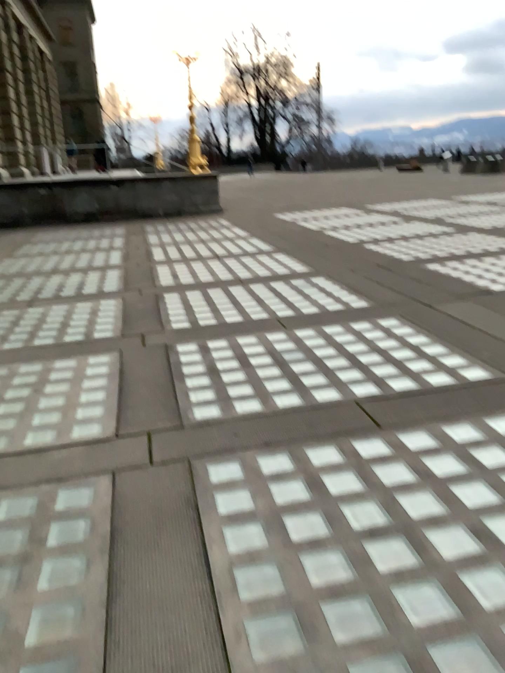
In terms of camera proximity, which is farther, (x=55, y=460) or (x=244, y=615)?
(x=55, y=460)

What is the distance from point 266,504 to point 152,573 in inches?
23.1

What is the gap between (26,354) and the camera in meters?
4.62

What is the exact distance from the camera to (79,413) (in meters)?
3.79

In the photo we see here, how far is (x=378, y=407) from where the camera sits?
3490 millimetres

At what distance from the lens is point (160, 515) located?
8.36 ft

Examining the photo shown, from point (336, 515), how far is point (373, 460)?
0.62 meters

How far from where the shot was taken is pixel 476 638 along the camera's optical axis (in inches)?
72.3

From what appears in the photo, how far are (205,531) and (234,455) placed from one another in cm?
71

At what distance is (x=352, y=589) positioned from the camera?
2.00 m

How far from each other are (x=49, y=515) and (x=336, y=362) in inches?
91.5

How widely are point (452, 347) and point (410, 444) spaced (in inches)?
73.7

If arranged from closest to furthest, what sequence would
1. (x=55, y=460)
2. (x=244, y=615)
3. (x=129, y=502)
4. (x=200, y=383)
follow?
(x=244, y=615)
(x=129, y=502)
(x=55, y=460)
(x=200, y=383)

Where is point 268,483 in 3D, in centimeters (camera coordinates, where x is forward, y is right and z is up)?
(275, 8, -76)

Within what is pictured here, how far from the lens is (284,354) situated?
4.32 m

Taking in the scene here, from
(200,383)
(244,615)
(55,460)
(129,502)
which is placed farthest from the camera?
(200,383)

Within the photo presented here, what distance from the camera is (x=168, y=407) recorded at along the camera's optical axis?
373 centimetres

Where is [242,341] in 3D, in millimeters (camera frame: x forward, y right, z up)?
(4594, -77, -104)

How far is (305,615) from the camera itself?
1923 millimetres

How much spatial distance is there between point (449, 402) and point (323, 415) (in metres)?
0.86

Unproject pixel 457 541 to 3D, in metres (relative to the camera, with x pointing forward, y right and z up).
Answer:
(2.35, 0.86, -0.89)

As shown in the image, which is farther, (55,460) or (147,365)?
(147,365)

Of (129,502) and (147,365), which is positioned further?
(147,365)
